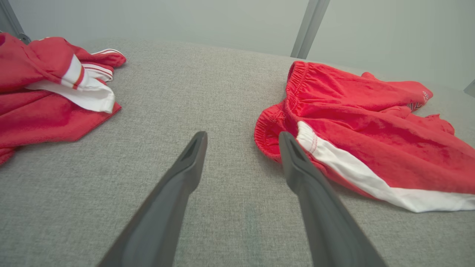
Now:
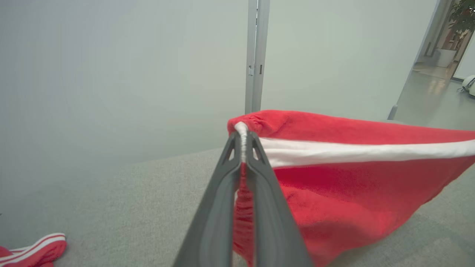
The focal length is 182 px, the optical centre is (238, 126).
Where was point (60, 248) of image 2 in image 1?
[121, 59]
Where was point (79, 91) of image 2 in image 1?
out of view
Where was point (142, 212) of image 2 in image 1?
[191, 62]
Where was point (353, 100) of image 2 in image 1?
[418, 67]
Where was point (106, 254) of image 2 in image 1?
[157, 75]
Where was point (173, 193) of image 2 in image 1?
[219, 59]
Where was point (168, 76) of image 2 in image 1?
out of view
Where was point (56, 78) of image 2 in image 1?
out of view
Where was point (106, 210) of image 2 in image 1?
[160, 54]
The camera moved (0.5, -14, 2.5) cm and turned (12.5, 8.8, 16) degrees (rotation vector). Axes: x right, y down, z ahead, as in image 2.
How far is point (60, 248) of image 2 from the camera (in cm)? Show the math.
Same point in image 1: (121, 59)
Lens distortion: too large to triangulate
Depth by eye ~ 21.0 cm
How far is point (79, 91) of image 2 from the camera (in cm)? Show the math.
Same point in image 1: out of view, so can't triangulate
Depth by eye ~ 50.7 cm
